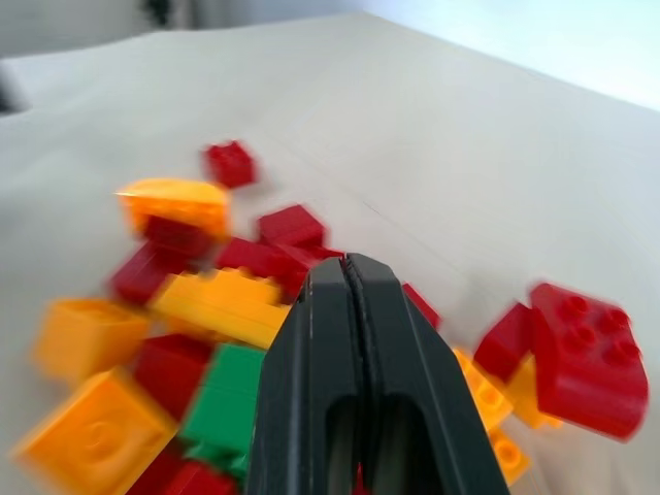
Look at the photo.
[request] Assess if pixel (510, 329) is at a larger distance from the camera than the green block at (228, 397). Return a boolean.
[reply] true
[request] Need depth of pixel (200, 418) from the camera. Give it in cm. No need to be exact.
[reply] Estimated at 13 cm.
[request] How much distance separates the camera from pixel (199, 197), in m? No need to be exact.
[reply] Estimated at 0.22 m.
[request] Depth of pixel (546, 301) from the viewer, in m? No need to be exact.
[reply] Its depth is about 0.17 m.
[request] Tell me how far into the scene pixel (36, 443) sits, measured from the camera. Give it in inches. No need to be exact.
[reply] Its depth is about 5 in.
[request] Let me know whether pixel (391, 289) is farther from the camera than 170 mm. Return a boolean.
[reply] false
